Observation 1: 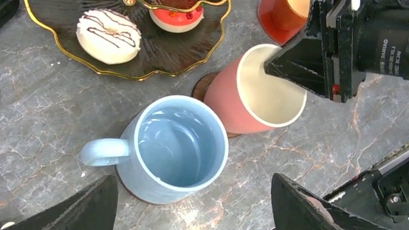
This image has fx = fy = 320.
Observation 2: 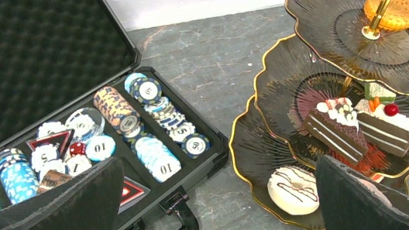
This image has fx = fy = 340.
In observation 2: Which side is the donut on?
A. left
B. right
B

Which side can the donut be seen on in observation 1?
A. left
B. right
A

